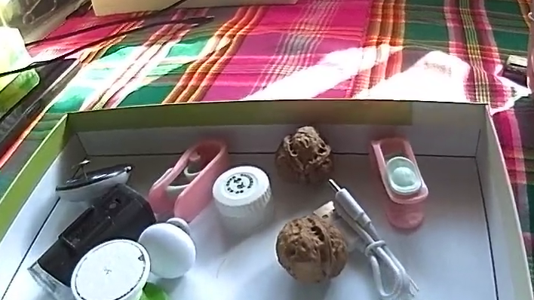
I'm curious how wide the white cap seen at (x=243, y=188) is. Give it in cm. Tell me briefly.
Approximately 2.6 cm.
